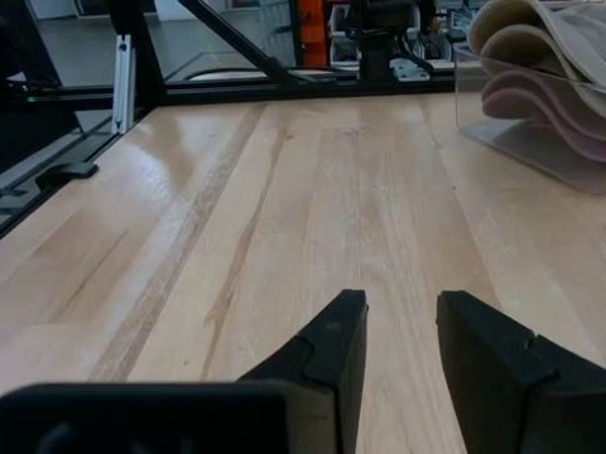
Camera distance of the hats at pixel (576, 63)?
Answer:
0.34 m
left/right + up/down from the gripper's centerline to the hats at pixel (576, 63)
Answer:
right by 0.17 m, up by 0.07 m
